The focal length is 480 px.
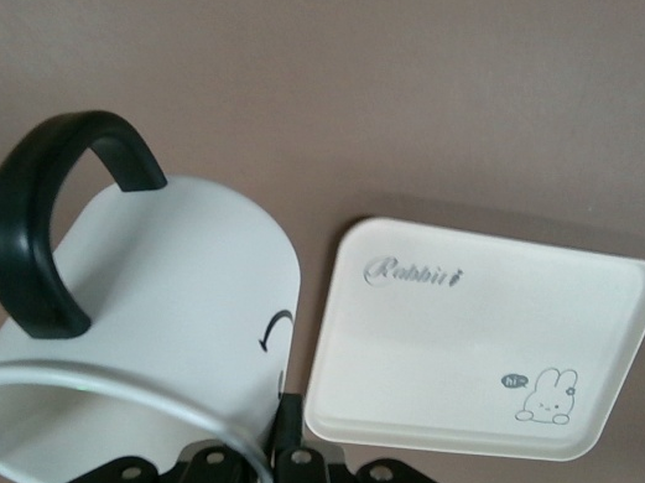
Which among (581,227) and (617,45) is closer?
(617,45)

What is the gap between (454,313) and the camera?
43.7 centimetres

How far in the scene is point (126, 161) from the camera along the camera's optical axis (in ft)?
0.435

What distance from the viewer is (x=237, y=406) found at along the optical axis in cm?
12.0

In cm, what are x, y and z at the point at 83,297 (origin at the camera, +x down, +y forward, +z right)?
(1.4, 11.8, -6.0)

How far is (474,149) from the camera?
0.400 m

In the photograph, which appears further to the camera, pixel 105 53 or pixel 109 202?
pixel 105 53

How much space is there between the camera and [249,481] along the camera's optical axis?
0.127 meters

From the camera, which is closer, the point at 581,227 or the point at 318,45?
the point at 318,45

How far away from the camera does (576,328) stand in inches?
18.02

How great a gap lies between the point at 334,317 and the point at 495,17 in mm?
269

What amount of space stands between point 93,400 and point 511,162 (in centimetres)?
35.9

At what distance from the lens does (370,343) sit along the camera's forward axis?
43.4 centimetres

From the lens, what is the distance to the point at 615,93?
0.402 m

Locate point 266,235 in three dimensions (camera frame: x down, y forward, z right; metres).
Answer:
(-0.002, 0.159, -0.019)

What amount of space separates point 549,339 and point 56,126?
46.1 centimetres

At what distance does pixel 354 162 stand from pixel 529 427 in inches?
12.78

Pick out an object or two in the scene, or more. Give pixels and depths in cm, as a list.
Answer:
- cream tray [483, 337]: 44.8 cm
- cup [147, 313]: 11.8 cm
